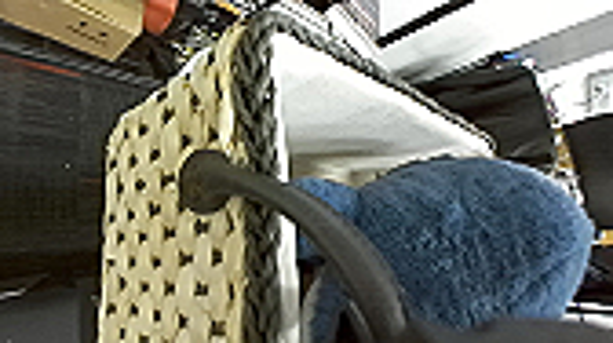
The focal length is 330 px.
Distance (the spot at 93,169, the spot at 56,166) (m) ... 0.082
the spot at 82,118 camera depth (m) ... 0.889
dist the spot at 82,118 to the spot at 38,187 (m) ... 0.217
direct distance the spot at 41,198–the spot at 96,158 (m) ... 0.165
